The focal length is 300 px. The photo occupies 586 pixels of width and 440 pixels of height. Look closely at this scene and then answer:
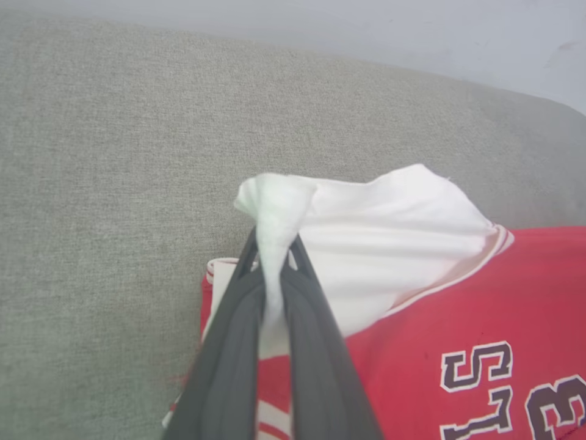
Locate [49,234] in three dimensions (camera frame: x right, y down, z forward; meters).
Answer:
(-0.135, 0.008, 0.158)

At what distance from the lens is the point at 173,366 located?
0.153 metres

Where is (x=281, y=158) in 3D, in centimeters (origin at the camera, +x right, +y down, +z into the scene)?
(-0.9, -4.8, 23.0)

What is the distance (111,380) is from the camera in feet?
0.465

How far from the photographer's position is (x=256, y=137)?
23.2 cm

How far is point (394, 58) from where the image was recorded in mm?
553

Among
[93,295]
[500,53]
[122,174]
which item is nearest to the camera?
[93,295]

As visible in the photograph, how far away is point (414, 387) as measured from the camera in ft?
0.614

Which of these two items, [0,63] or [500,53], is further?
[500,53]

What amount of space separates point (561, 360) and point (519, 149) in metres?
0.231

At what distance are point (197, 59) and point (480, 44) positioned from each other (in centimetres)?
57.0

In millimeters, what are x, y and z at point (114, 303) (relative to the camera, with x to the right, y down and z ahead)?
(-94, 44, 155)

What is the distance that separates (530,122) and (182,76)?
1.435 feet

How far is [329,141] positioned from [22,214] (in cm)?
21.6

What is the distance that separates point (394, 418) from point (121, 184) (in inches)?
8.50

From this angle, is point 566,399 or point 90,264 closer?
point 90,264

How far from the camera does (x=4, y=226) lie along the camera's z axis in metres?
0.153

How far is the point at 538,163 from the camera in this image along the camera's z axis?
349 millimetres

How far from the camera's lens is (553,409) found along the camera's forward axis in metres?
0.215

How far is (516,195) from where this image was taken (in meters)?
0.303

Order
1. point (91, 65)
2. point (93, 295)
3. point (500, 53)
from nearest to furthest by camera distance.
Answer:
point (93, 295)
point (91, 65)
point (500, 53)

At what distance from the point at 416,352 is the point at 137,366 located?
0.167m

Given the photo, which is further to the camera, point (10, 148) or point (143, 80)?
point (143, 80)
